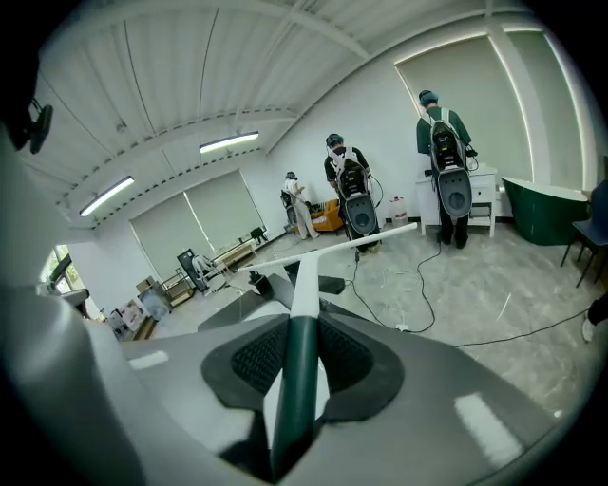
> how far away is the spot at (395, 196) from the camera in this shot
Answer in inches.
90.0 in.
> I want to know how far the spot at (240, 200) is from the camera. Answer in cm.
424.3 cm.
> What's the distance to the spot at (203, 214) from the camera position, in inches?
145.6 in.
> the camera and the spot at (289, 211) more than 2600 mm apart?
Yes.
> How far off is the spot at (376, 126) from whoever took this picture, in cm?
187.4 cm.
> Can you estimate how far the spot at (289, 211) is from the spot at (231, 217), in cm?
207.2 cm.
